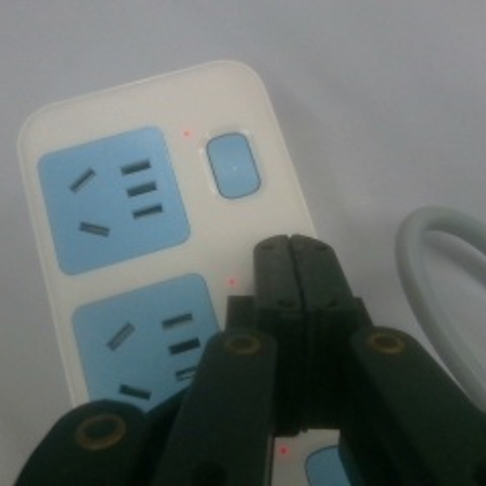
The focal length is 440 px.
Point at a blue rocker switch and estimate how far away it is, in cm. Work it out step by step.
Pixel: (233, 163)
Opposite edges: (222, 134), (243, 195)
Span in pixels = √((243 - 222)² + (195 - 134)²) = 65 px
True span ≈ 1.8 cm
Distance = focal length · true span / span in pixels = 440 · 1.8 / 65 = 12.2 cm
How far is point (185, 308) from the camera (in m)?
0.110
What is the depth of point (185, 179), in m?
0.116
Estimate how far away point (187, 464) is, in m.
0.048
